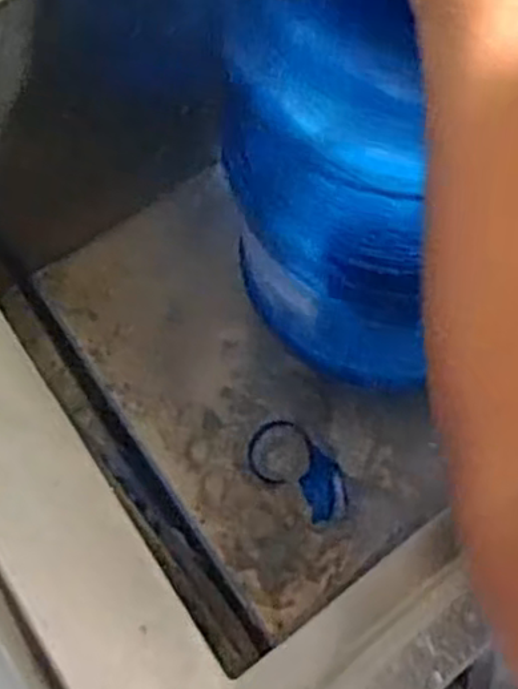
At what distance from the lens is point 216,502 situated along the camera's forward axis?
0.80 meters

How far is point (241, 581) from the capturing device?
0.77 meters

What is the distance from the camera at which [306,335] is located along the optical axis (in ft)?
2.15

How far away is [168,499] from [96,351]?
0.16 meters

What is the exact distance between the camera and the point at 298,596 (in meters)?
0.77

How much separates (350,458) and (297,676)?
1.299ft

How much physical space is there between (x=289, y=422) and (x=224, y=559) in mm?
133

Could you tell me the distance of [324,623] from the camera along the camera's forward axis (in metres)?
0.42

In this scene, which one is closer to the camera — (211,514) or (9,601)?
(9,601)

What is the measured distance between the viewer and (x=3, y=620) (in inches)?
16.90

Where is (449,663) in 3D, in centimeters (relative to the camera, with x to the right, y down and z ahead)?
(9.0, 14.6, 40.7)

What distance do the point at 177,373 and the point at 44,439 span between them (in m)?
0.38

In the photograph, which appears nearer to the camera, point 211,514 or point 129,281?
point 211,514

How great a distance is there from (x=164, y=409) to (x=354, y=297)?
0.961 feet

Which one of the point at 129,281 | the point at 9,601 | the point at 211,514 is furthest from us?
the point at 129,281

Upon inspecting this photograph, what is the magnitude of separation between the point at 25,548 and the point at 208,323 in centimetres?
44.1

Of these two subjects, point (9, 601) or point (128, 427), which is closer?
point (9, 601)

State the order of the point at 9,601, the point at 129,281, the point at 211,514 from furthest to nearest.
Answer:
the point at 129,281, the point at 211,514, the point at 9,601

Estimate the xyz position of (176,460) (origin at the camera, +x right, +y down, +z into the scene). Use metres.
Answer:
(-0.074, 0.104, 0.804)

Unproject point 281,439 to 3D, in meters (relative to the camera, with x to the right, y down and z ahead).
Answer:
(0.023, 0.085, 0.797)

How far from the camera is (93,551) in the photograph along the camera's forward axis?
1.424ft

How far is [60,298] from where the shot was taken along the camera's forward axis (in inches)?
34.13

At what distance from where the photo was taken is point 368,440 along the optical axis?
80.7 centimetres
